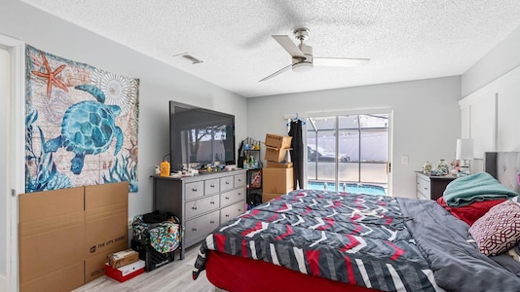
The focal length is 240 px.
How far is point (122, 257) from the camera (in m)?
2.504
